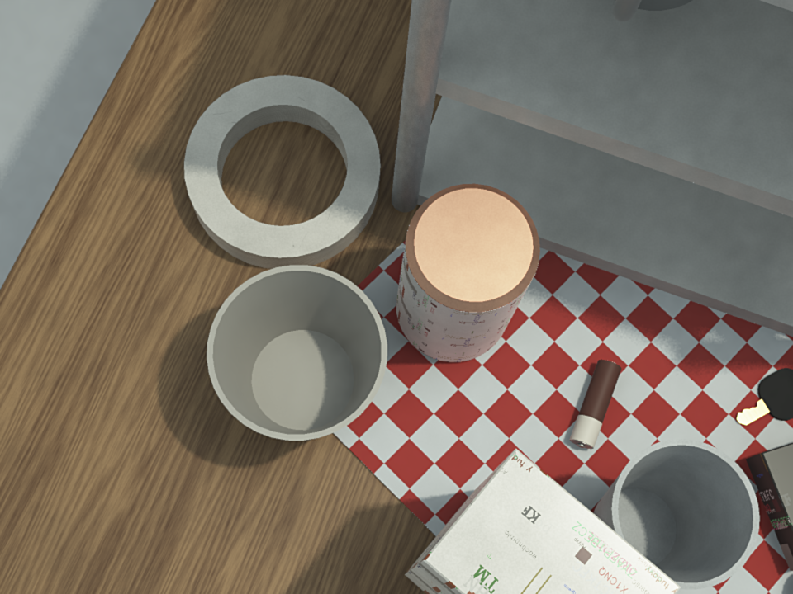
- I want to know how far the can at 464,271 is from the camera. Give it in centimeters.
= 56.1
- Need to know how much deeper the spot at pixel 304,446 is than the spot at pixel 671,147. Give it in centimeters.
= 12.9
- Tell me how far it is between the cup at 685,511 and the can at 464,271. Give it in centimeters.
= 19.5
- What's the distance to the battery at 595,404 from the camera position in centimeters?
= 65.6
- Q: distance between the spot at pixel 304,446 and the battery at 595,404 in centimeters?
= 16.7
